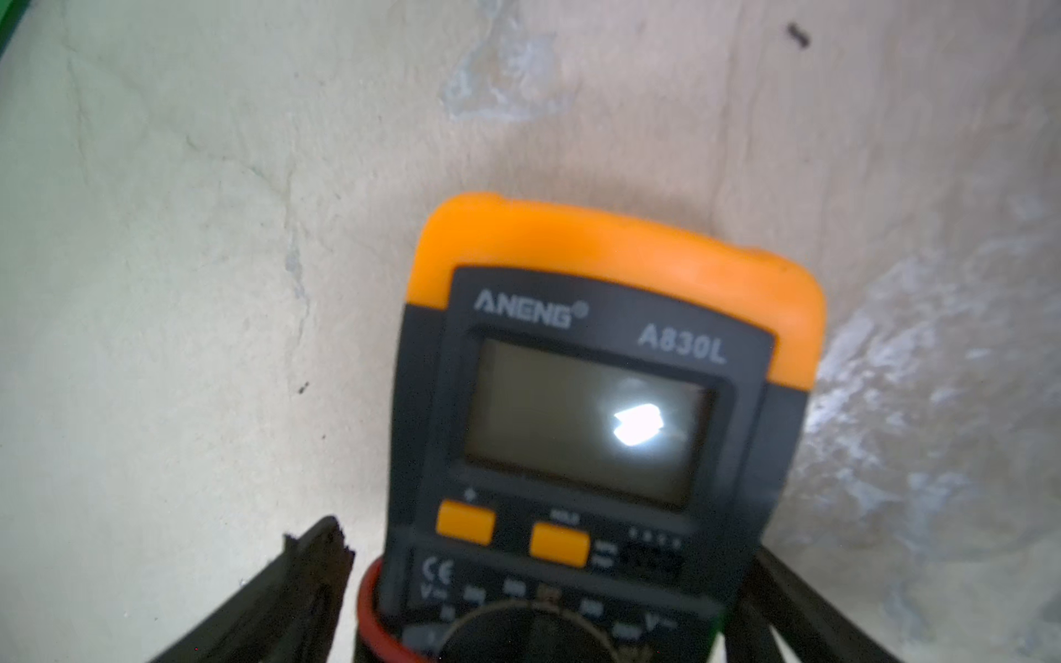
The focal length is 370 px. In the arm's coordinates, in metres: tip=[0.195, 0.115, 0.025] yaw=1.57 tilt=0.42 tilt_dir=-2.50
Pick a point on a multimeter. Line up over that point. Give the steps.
Multimeter: pixel (616, 556)
Where the gripper would land: (525, 541)
Offset right in the image ≈ 0.023 m
Offset up in the image ≈ 0.015 m, after correcting for the viewing angle (in raw pixels, the point is below the landing spot)
Image right, in the arm's axes = (cos(yaw), sin(yaw)) = (cos(1.57), sin(1.57)) = (0.001, 1.000)
Image up, in the arm's axes = (-sin(yaw), cos(yaw)) = (-1.000, 0.001)
Move = offset right * image right + offset up * image up = 0.023 * (0.001, 1.000) + 0.015 * (-1.000, 0.001) = (-0.015, 0.023) m
Target = tip + move = (0.195, 0.115) + (-0.015, 0.023) = (0.180, 0.138) m
Length of the move = sqrt((-0.015)^2 + 0.023^2) = 0.027 m
Lined up before moving (within 0.02 m)? 0.027 >= 0.02, so no
